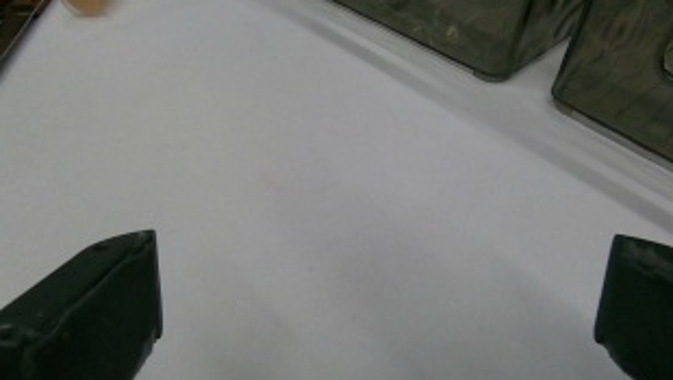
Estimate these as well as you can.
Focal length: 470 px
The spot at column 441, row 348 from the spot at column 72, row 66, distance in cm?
23.2
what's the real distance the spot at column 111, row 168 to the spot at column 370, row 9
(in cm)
15.7
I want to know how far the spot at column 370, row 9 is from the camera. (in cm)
26.1
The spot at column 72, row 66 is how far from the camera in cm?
24.8
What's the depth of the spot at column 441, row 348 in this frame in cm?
13.7
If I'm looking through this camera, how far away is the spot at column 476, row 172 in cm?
18.6
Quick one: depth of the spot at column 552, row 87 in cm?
21.1
